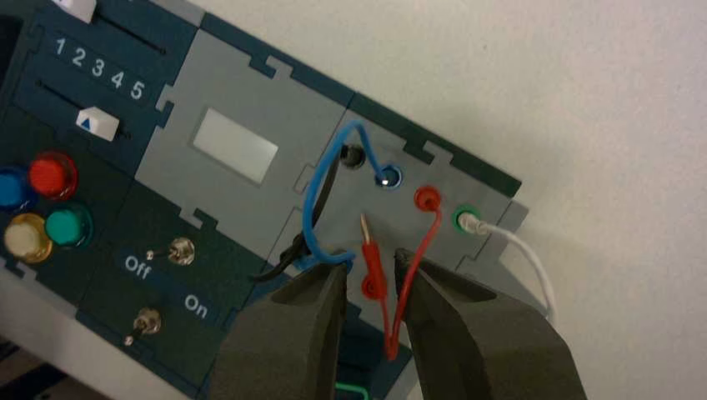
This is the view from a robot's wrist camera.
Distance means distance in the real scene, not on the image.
### Compute the norm of the vector from point (236, 282) to point (373, 152).
Roughly 11.4 centimetres.

### Note to self: check how much farther point (565, 324) is from the camera than point (182, 47).
6.1 centimetres.

### What is the true 3D distance from point (145, 47) to point (578, 117)?
That's roughly 29.1 centimetres.

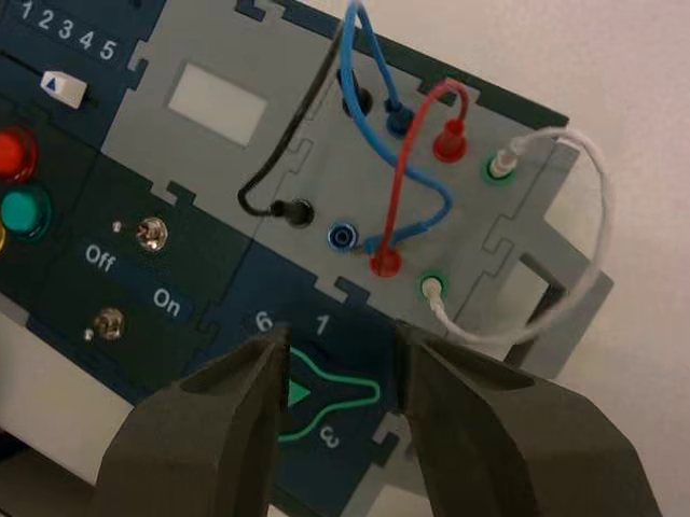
### Compute the norm of the vector from point (151, 277) to point (394, 255).
Roughly 12.5 centimetres.

### What is the true 3D distance from point (681, 336) to point (333, 406)?
That's roughly 20.7 centimetres.

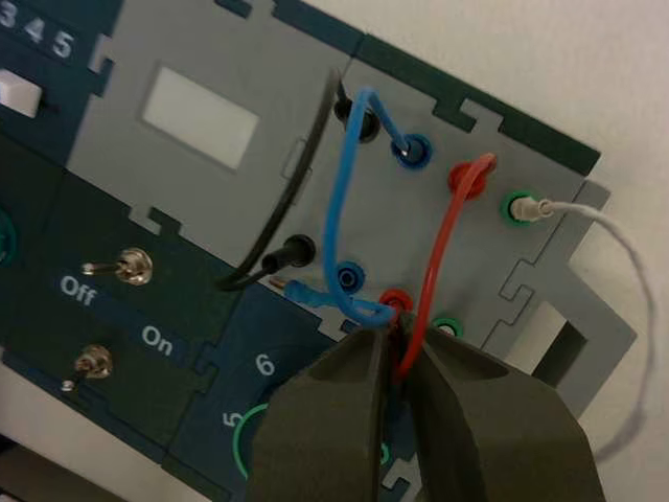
### Compute the norm of the vector from point (69, 217) to point (181, 48).
Roughly 9.4 centimetres.

### What is the true 3D distance from point (245, 421) to point (652, 319)?
That's roughly 22.2 centimetres.

